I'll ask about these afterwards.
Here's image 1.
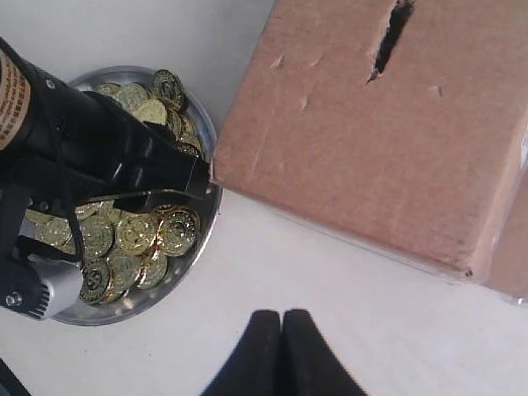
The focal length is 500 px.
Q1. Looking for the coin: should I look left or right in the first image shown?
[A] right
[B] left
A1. [B] left

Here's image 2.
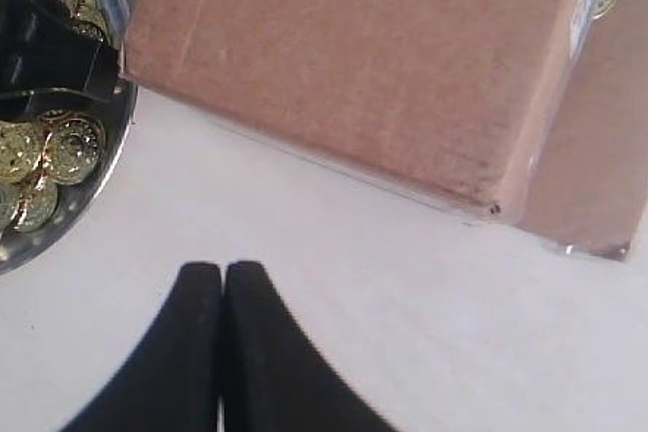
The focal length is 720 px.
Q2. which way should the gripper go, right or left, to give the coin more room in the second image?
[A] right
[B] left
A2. [A] right

